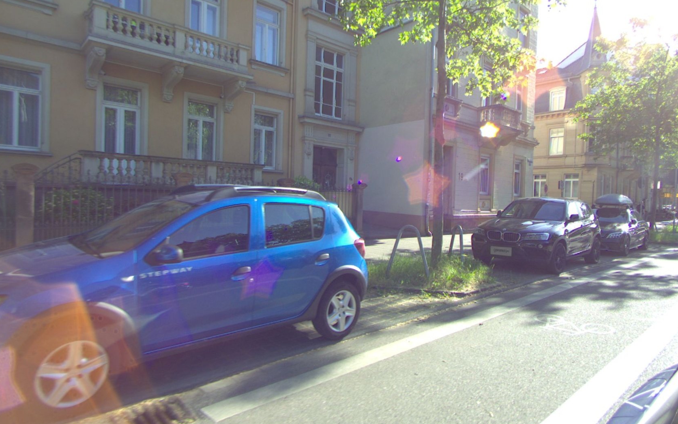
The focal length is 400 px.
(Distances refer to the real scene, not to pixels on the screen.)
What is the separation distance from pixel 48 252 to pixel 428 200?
14082 mm

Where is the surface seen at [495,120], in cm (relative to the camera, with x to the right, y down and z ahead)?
(669, -378, 1764)

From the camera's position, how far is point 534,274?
8564 millimetres

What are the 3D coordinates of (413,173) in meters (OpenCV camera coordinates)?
(2.89, -1.46, 16.04)

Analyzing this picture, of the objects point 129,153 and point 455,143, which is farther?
point 455,143

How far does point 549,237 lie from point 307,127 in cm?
1002

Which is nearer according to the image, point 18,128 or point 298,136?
point 18,128

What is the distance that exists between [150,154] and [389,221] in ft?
31.3

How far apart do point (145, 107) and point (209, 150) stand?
2.71m

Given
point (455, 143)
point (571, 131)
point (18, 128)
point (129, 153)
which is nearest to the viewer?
point (18, 128)

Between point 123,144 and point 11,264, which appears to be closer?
point 11,264

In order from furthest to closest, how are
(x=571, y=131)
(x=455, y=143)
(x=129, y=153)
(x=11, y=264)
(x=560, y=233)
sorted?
(x=571, y=131), (x=455, y=143), (x=129, y=153), (x=560, y=233), (x=11, y=264)

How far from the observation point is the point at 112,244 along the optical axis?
3.12 metres

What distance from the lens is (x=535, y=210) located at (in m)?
11.9

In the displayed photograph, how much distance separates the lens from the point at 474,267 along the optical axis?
785 centimetres

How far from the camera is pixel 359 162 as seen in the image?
18.2m

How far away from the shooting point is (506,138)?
19.1 meters

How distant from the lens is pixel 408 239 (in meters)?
13.5

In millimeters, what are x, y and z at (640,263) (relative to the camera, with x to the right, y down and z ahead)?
(7659, 1263, 10801)

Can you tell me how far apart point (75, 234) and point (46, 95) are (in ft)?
29.0

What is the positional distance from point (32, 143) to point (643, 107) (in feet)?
69.7

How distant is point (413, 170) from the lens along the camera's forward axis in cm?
1606

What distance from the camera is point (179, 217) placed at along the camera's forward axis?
328 cm
